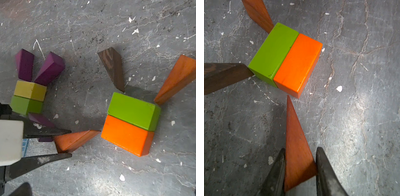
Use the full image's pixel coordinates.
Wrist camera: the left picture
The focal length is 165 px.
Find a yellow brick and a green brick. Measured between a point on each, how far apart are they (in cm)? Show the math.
Yellow brick: at (30, 89), depth ~ 30.9 cm
Green brick: at (25, 104), depth ~ 30.8 cm
Difference across the image ~ 2.6 cm
Depth difference = 30.9 - 30.8 = 0.1 cm
Straight-line distance = sqrt(difference across the image**2 + depth difference**2) = sqrt(2.6**2 + 0.1**2) = 2.6 cm
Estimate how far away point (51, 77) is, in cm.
32.2
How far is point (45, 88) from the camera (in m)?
0.329
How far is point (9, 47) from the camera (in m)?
0.440
